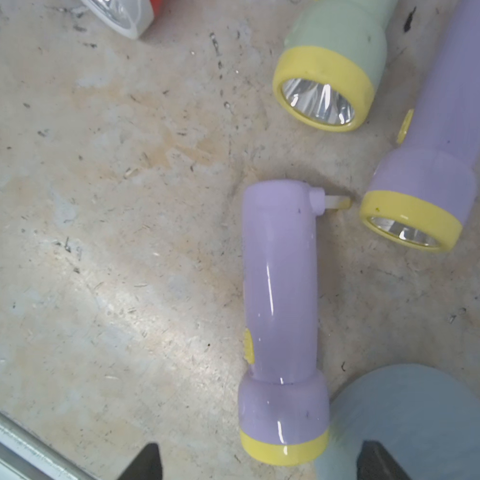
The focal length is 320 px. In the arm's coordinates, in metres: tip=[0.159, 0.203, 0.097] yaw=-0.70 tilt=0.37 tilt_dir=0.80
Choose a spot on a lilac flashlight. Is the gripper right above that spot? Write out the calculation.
Lilac flashlight: pixel (281, 388)
Spot straight below the gripper: (263, 374)
Error right in the picture ≈ 0.008 m
Error up in the picture ≈ -0.005 m
Picture right, in the arm's axes = (cos(yaw), sin(yaw)) = (cos(-0.70), sin(-0.70)) = (0.765, -0.644)
Picture up, in the arm's axes = (-sin(yaw), cos(yaw)) = (0.644, 0.765)
Move = error right × picture right + error up × picture up = 0.008 × (0.765, -0.644) + (-0.005) × (0.644, 0.765) = (0.003, -0.009) m
New position = tip + move = (0.159, 0.203) + (0.003, -0.009) = (0.162, 0.194) m
Length of the move = √(0.003² + (-0.009)²) = 0.009 m
Lined up (within 0.02 m)? 0.009 < 0.02, so yes
